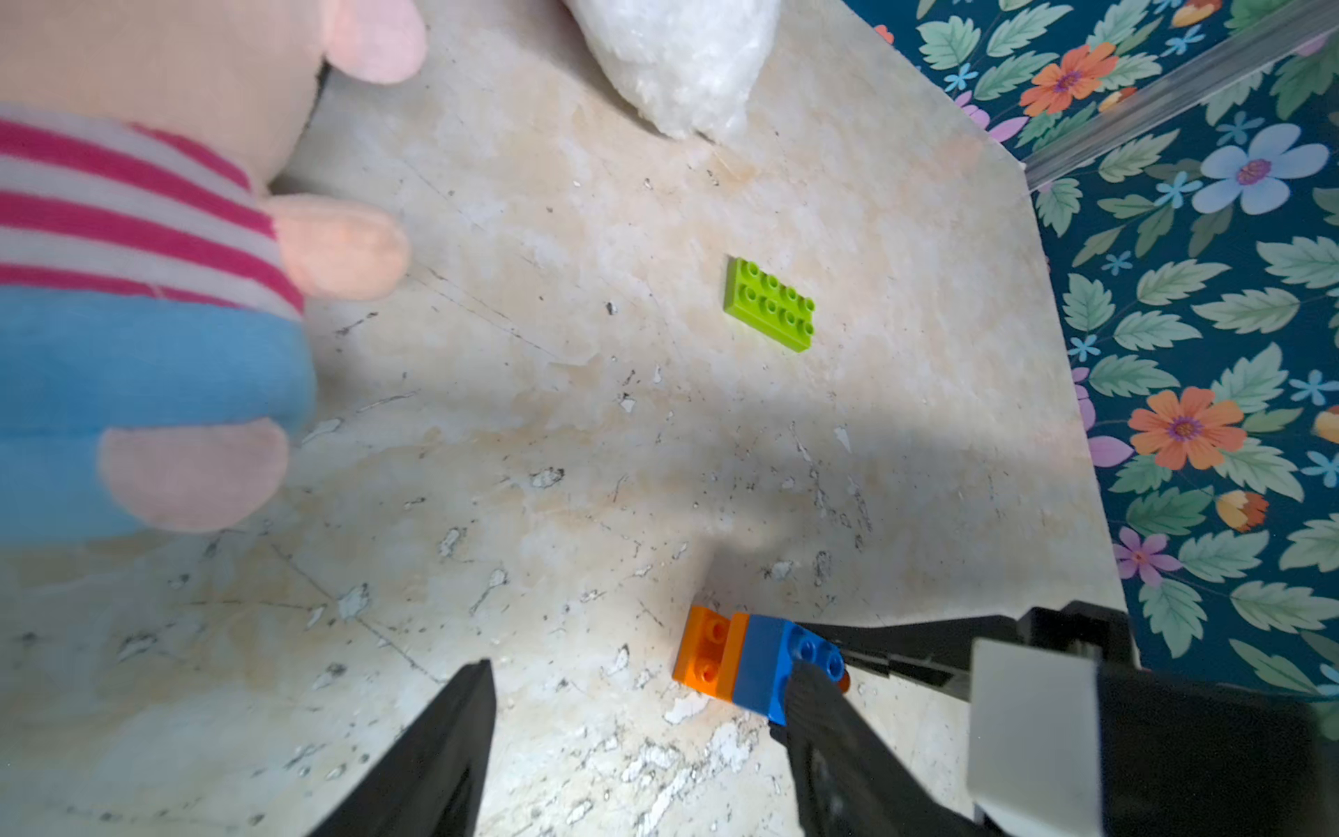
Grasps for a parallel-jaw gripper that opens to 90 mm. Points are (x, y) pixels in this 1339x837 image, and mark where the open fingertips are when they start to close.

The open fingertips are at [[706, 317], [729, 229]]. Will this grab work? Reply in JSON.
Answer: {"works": false, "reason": "slips"}

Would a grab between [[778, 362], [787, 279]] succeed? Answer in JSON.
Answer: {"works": true}

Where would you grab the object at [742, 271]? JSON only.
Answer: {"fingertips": [[714, 278], [812, 352]]}

